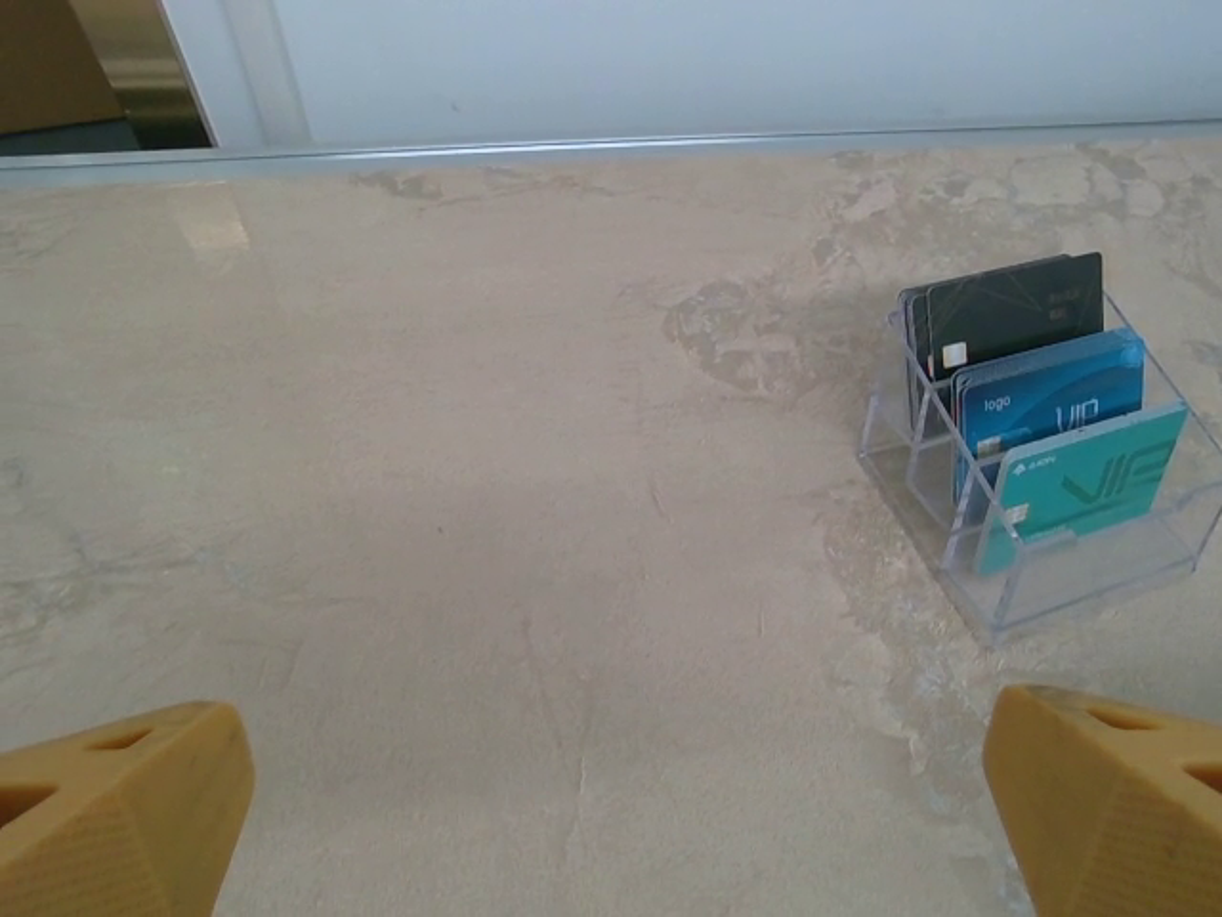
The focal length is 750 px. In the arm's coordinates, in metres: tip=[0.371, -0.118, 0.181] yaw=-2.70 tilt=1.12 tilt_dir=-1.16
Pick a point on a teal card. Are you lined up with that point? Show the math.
Teal card: at (1089, 478)
Where the gripper would land if it went straight down: (569, 903)
Error right in the image ≈ 0.191 m
Error up in the image ≈ 0.135 m
Image right, in the arm's axes = (cos(yaw), sin(yaw)) = (cos(-2.70), sin(-2.70)) = (-0.904, -0.427)
Image up, in the arm's axes = (-sin(yaw), cos(yaw)) = (0.427, -0.904)
Move = error right × image right + error up × image up = 0.191 × (-0.904, -0.427) + 0.135 × (0.427, -0.904) = (-0.115, -0.204) m
Target = tip + move = (0.371, -0.118) + (-0.115, -0.204) = (0.256, -0.322) m
Length of the move = √((-0.115)² + (-0.204)²) = 0.234 m
Lined up (within 0.02 m)? 0.234 ≥ 0.02, so no
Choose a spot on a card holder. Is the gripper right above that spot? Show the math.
Card holder: at (1062, 574)
Where the gripper would land if it went straight down: (569, 903)
Error right in the image ≈ 0.189 m
Error up in the image ≈ 0.111 m
Image right, in the arm's axes = (cos(yaw), sin(yaw)) = (cos(-2.70), sin(-2.70)) = (-0.904, -0.427)
Image up, in the arm's axes = (-sin(yaw), cos(yaw)) = (0.427, -0.904)
Move = error right × image right + error up × image up = 0.189 × (-0.904, -0.427) + 0.111 × (0.427, -0.904) = (-0.123, -0.181) m
Target = tip + move = (0.371, -0.118) + (-0.123, -0.181) = (0.248, -0.299) m
Length of the move = √((-0.123)² + (-0.181)²) = 0.219 m
Lined up (within 0.02 m)? 0.219 ≥ 0.02, so no
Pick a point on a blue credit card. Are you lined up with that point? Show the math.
Blue credit card: at (1075, 383)
Where the gripper would land if it went straight down: (569, 903)
Error right in the image ≈ 0.188 m
Error up in the image ≈ 0.167 m
Image right, in the arm's axes = (cos(yaw), sin(yaw)) = (cos(-2.70), sin(-2.70)) = (-0.904, -0.427)
Image up, in the arm's axes = (-sin(yaw), cos(yaw)) = (0.427, -0.904)
Move = error right × image right + error up × image up = 0.188 × (-0.904, -0.427) + 0.167 × (0.427, -0.904) = (-0.099, -0.231) m
Target = tip + move = (0.371, -0.118) + (-0.099, -0.231) = (0.272, -0.349) m
Length of the move = √((-0.099)² + (-0.231)²) = 0.251 m
Lined up (within 0.02 m)? 0.251 ≥ 0.02, so no
